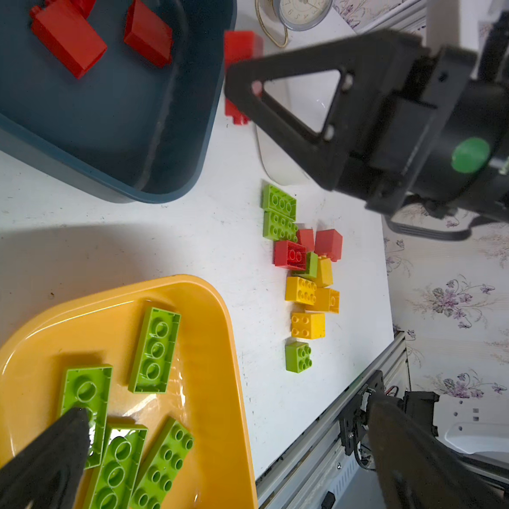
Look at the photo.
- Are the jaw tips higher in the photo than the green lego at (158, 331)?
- No
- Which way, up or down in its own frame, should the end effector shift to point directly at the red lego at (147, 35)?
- Up
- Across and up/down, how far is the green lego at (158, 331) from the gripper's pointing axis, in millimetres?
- Left: 62 millimetres / down: 83 millimetres
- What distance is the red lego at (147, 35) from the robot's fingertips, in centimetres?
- 29.4 centimetres
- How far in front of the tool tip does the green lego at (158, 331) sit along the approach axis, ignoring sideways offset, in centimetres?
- 14.0 centimetres
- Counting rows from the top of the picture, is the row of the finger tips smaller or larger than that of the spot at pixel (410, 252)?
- Larger
